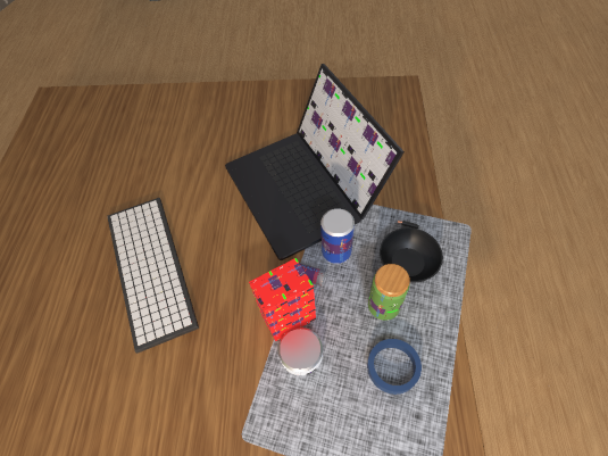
Is the separation between the can at (336,235) and the camera under 40 centimetres? Reply YES or NO.
NO
In this photo, does the keyboard at (150,275) lie less than 130 centimetres from the point the shot was taken from? Reply YES or NO.
YES
camera to the laptop at (316,168) distance pls
In cm, please.
103.1 centimetres
Tell me how far into the scene pixel (286,180) sits, measured from the camera. In cm, please.
101.7 centimetres
Distance, the can at (336,235) to the laptop at (316,168) in cm?
28.3 centimetres
Tell me how far it is between pixel (172,238) and the keyboard at (150,275). In cm, please.
10.4 centimetres
Compute the depth of pixel (432,416) in camera coordinates. In cm, please.
72.9 centimetres
Is pixel (285,149) less than 190 centimetres from the camera? Reply YES or NO.
YES
